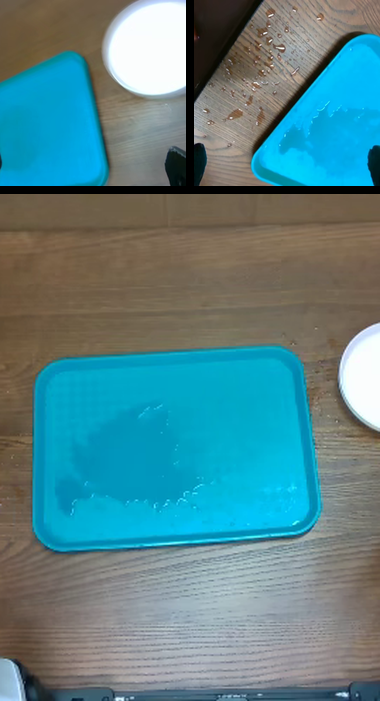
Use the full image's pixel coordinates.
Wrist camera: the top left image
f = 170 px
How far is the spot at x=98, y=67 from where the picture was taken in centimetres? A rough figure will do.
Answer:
38 cm
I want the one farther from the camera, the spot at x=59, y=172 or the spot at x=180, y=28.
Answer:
The spot at x=59, y=172
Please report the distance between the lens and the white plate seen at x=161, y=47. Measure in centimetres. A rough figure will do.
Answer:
33 cm
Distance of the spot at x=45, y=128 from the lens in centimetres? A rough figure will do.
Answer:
40 cm
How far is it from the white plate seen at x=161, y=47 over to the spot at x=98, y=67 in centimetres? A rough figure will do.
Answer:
13 cm
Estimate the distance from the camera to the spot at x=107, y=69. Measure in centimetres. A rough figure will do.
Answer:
37 cm
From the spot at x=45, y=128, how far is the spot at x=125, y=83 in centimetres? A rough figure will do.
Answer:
21 cm
